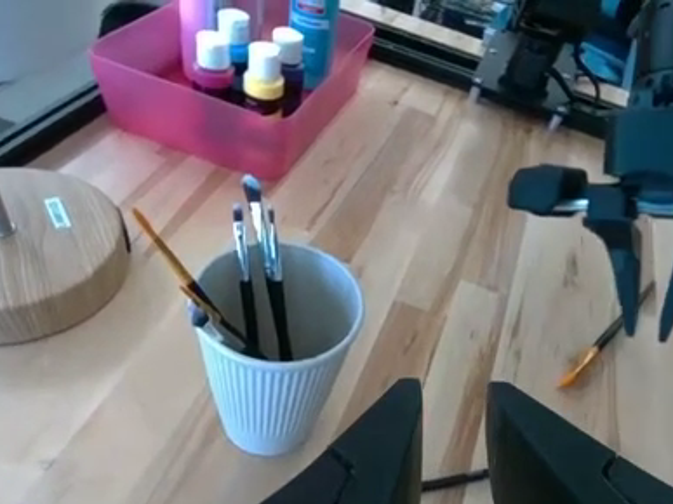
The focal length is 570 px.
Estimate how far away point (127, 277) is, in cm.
40.0
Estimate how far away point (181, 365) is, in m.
0.362
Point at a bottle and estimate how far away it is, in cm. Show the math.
Pixel: (263, 80)
Endpoints: (264, 42), (264, 115)
Apparent size = 115 - 42 = 73 px
Real size ~ 5.8 cm
Distance = focal length * real size / apparent size = 570 * 5.8 / 73 = 45.3 cm
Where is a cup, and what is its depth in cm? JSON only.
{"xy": [270, 393], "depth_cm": 26.8}
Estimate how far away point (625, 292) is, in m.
0.352
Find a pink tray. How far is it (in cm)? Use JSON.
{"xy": [159, 110], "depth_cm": 48.1}
